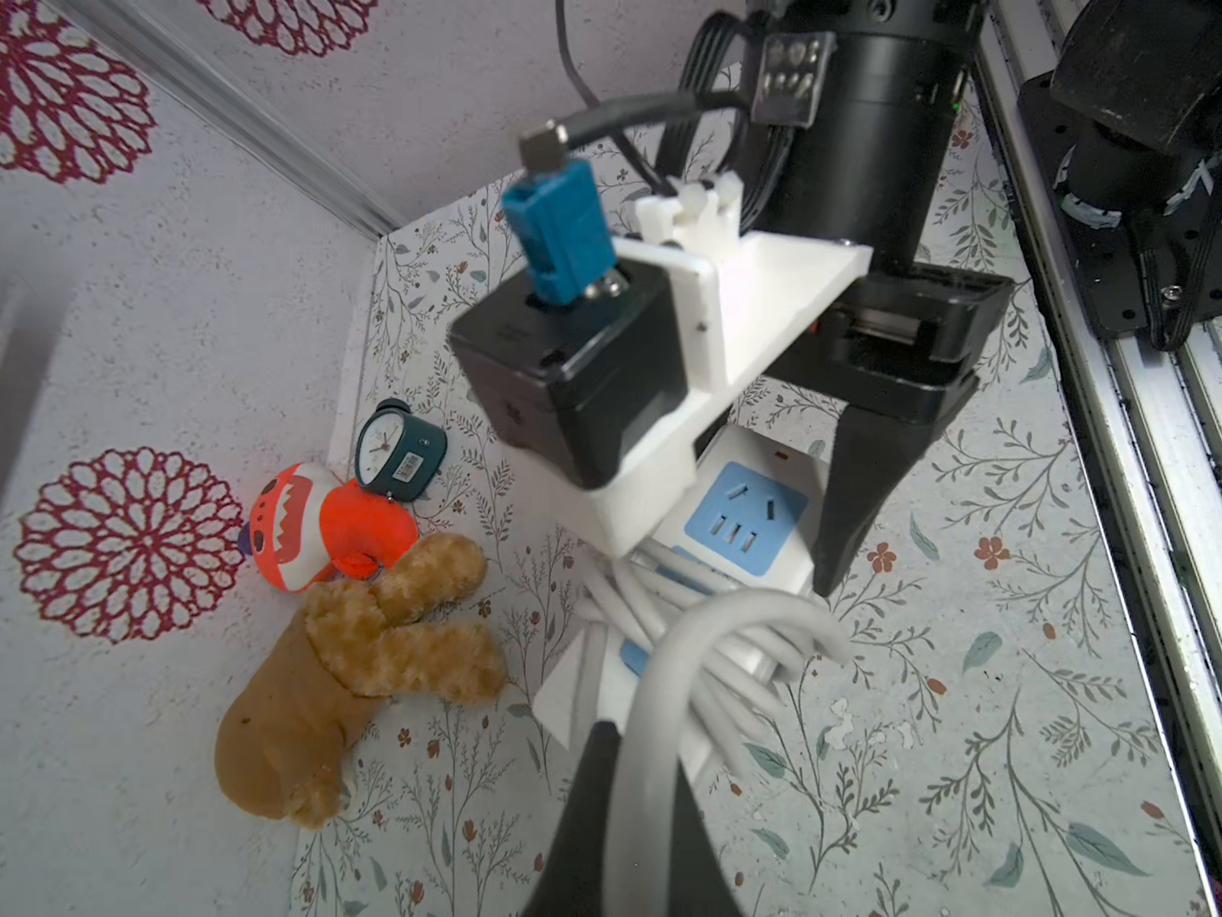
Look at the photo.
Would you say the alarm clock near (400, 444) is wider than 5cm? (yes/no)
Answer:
Yes
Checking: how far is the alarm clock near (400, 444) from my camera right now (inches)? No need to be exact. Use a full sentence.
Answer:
In this image, the depth of the alarm clock near (400, 444) is roughly 21in.
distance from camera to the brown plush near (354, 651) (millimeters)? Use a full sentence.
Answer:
The brown plush near (354, 651) appears at a camera distance of 430mm.
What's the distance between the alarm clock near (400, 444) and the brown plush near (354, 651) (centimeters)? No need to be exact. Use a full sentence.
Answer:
The Euclidean distance from the alarm clock near (400, 444) to the brown plush near (354, 651) measures 19cm.
